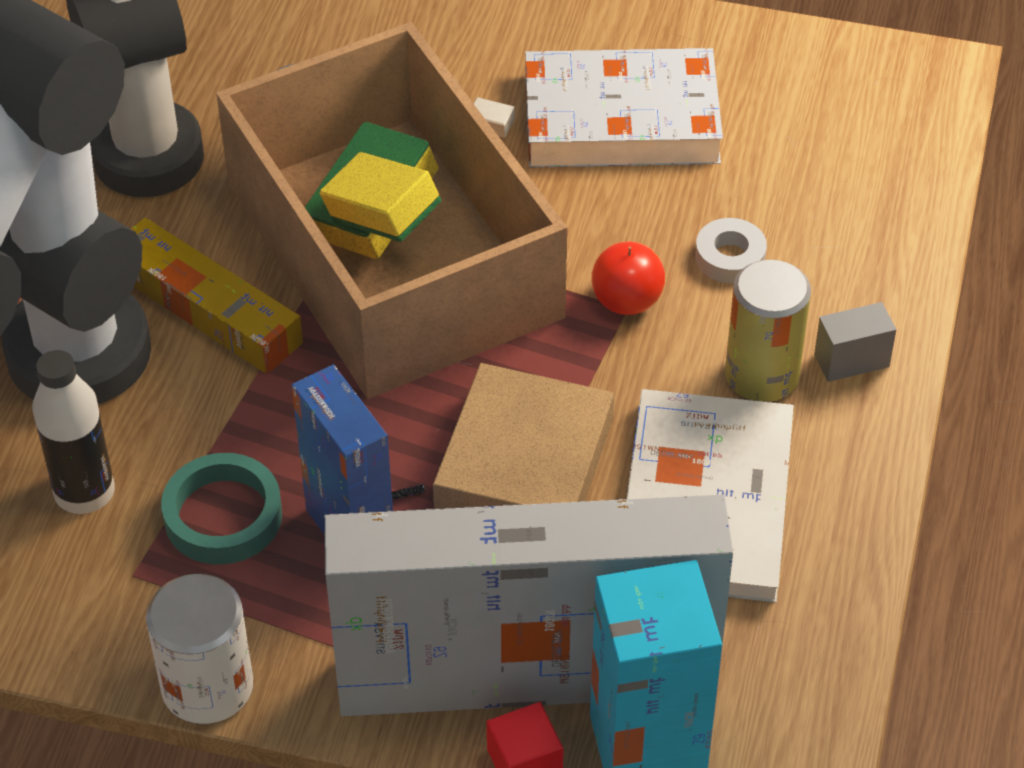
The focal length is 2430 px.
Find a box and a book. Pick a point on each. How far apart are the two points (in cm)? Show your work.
Box: pixel (215, 299), depth ≈ 217.1 cm
Book: pixel (622, 108), depth ≈ 233.2 cm
Gap across the image ≈ 41.6 cm
Depth gap = 233.2 - 217.1 = 16.1 cm
Distance = √(gap across the image² + depth gap²) = √(41.6² + 16.1²) = 44.6 cm
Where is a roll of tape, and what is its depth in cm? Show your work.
Position in the image: (213, 473)
Opposite edges: (163, 516), (280, 501)
Size in the image = √((280 - 163)² + (516 - 501)²) = 118 px
Actual size ≈ 9.8 cm
Depth = focal length · actual size / size in the image = 2430 · 9.8 / 118 = 201.8 cm
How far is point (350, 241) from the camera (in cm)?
220.9
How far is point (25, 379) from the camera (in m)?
2.126
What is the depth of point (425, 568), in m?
1.792
